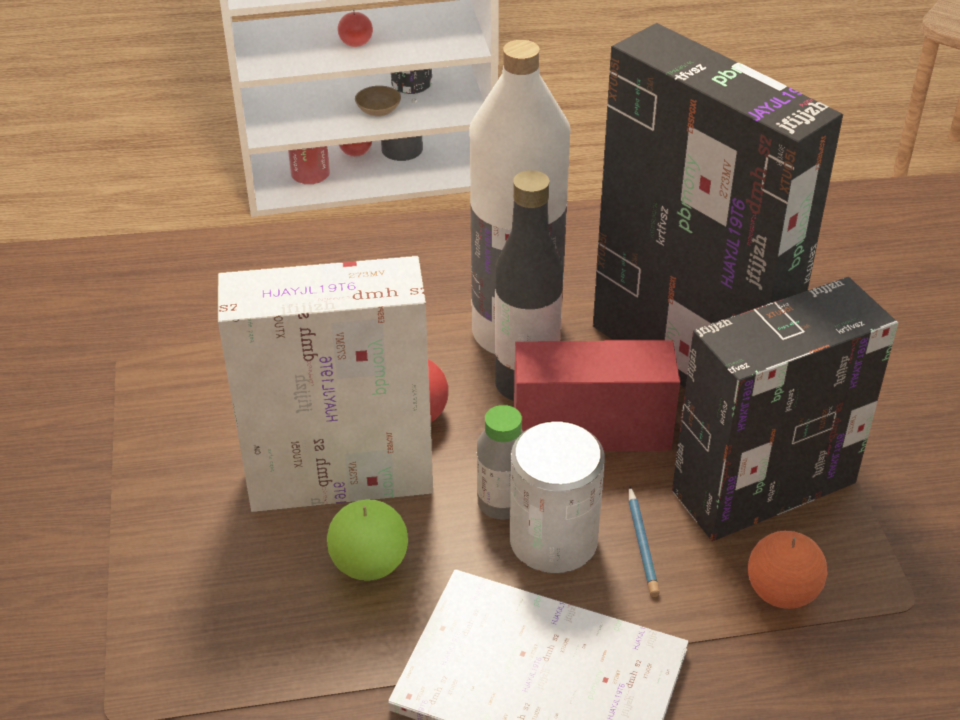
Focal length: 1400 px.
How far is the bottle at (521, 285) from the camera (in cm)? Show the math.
Actual size ≈ 5.8 cm
Opposite edges: (495, 285), (562, 285)
Size in the image = 562 - 495 = 67 px
Depth = focal length * actual size / size in the image = 1400 * 5.8 / 67 = 121.2 cm
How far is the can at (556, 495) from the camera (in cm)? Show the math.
Actual size ≈ 12.5 cm
Opposite edges: (555, 573), (558, 423)
Size in the image = sqrt((558 - 555)^2 + (573 - 423)^2) = 150 px
Depth = focal length * actual size / size in the image = 1400 * 12.5 / 150 = 116.7 cm
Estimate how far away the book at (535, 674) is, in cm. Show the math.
Actual size ≈ 19.6 cm
Opposite edges: (420, 639), (664, 714)
Size in the image = sqrt((664 - 420)^2 + (714 - 639)^2) = 255 px
Depth = focal length * actual size / size in the image = 1400 * 19.6 / 255 = 107.6 cm
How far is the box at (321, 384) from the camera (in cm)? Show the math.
Actual size ≈ 15.7 cm
Opposite edges: (231, 392), (428, 375)
Size in the image = sqrt((428 - 231)^2 + (392 - 375)^2) = 198 px
Depth = focal length * actual size / size in the image = 1400 * 15.7 / 198 = 111.0 cm
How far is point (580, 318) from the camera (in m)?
1.390
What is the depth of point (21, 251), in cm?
147.5
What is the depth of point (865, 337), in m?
1.091
